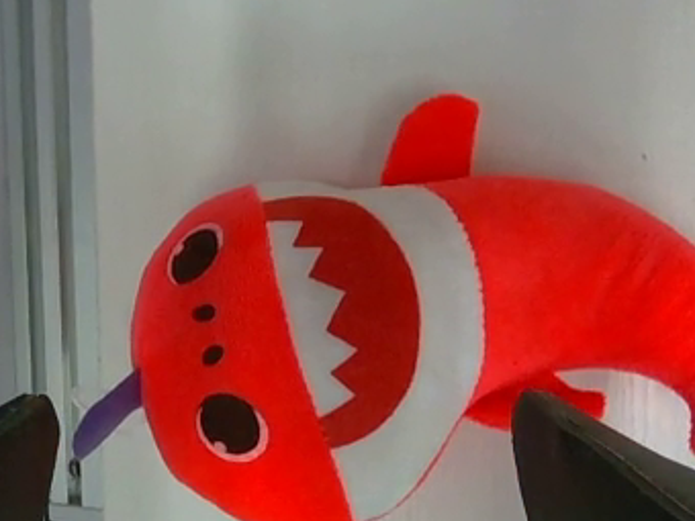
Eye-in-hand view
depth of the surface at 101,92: 343 millimeters
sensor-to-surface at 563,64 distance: 299 millimeters
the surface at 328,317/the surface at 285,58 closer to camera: The surface at 328,317
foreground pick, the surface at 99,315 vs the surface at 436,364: The surface at 436,364
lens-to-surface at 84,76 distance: 356 millimeters
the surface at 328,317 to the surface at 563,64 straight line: 139 millimeters
